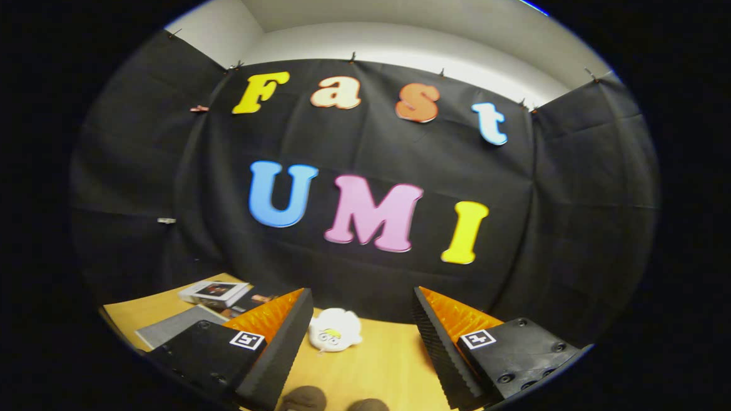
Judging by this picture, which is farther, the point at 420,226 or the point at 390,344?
the point at 420,226

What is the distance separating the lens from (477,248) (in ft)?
2.753

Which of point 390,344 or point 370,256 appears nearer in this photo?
point 390,344

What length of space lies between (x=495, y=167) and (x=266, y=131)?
3.767 ft

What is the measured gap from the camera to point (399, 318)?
32.79 inches

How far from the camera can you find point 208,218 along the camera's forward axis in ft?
2.799

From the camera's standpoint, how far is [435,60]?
2.998 ft

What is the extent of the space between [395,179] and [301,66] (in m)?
0.954

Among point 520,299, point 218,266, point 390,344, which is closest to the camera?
point 390,344

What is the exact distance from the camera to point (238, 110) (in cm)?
89.3

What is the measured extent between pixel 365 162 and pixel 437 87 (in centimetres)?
62.9

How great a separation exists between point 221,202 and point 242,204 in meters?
0.116

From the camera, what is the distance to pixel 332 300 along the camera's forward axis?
0.839 meters

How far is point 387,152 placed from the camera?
0.849 metres

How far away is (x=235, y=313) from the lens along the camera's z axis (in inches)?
16.10

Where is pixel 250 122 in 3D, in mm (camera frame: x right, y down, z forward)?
(-614, -510, 888)

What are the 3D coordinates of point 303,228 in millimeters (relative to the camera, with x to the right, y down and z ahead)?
(-271, 115, 861)

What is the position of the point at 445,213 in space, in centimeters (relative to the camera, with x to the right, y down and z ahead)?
(35.0, 3.7, 84.6)

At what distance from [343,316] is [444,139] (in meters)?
0.905

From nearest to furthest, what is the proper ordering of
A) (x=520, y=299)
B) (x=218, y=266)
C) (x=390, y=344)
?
1. (x=390, y=344)
2. (x=520, y=299)
3. (x=218, y=266)

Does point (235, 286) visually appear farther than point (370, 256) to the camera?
No

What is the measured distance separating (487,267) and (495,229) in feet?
0.721

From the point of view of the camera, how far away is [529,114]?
0.832 metres
